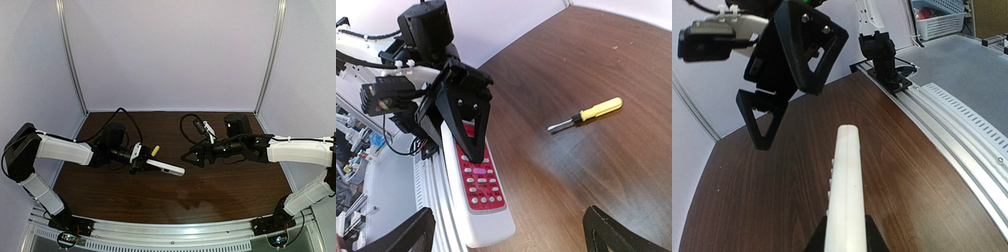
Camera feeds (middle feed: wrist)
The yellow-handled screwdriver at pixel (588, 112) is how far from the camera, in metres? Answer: 0.294 metres.
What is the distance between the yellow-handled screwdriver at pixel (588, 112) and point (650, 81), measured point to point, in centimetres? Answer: 15.9 centimetres.
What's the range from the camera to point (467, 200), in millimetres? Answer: 134 millimetres.
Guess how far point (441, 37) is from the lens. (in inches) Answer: 7.8 inches.
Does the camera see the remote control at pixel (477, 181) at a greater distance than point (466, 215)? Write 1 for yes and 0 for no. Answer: 1
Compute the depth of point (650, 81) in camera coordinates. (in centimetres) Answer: 26.9 centimetres.
